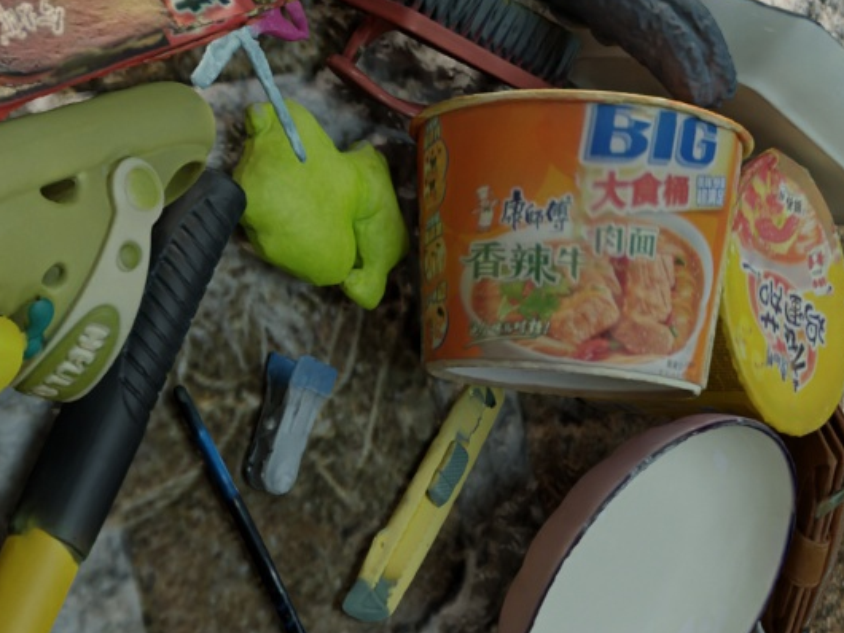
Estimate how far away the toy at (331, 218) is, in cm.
60.7
